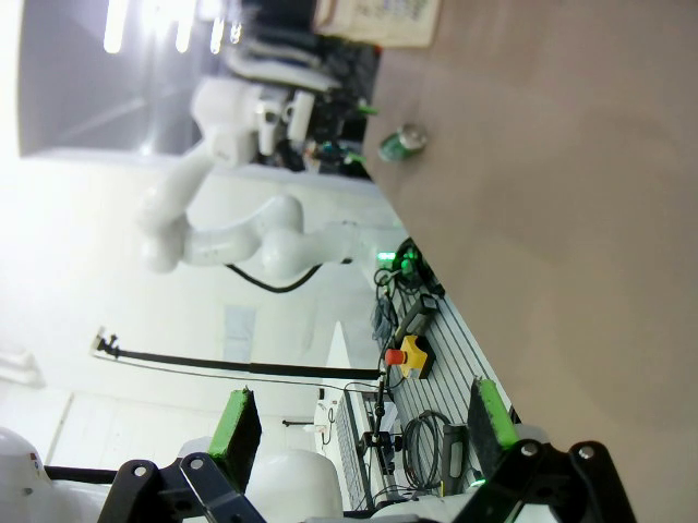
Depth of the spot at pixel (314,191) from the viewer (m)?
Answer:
~2.01 meters.
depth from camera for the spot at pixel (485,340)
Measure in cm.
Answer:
~44 centimeters.
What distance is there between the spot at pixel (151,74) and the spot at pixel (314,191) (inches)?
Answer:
~44 inches.
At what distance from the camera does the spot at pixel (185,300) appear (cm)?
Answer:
~204 centimeters.
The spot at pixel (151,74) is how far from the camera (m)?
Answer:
~1.77 meters.
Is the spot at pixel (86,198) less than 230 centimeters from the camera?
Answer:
Yes.
